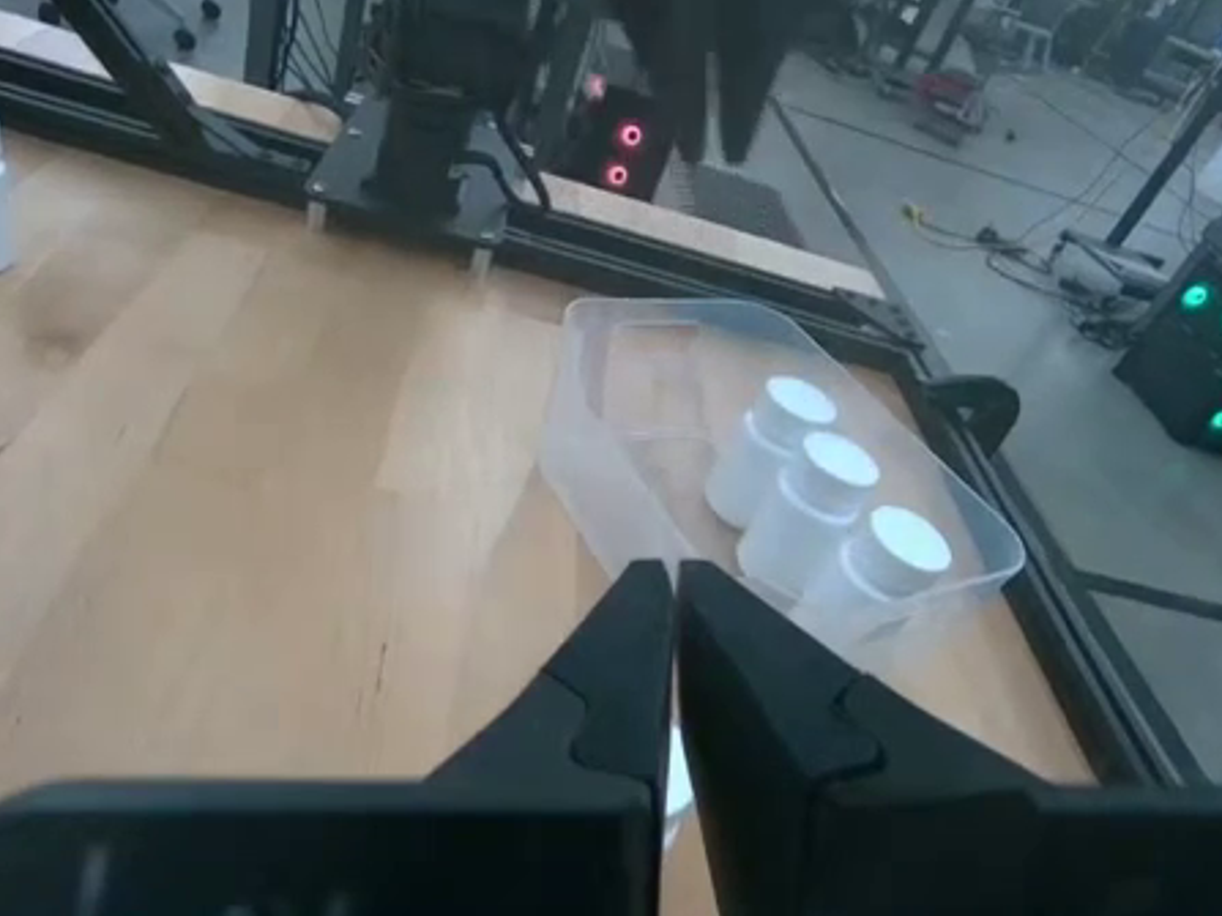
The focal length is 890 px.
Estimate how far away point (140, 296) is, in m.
0.442
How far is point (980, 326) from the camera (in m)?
3.200
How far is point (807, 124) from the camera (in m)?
4.560
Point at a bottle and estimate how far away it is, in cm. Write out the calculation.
Location: (794, 411)
Endpoints: (711, 507), (813, 385)
Span in pixels = sqrt((813 - 711)**2 + (507 - 385)**2) = 159 px
True span ~ 7.8 cm
Distance = focal length * true span / span in pixels = 890 * 7.8 / 159 = 43.7 cm
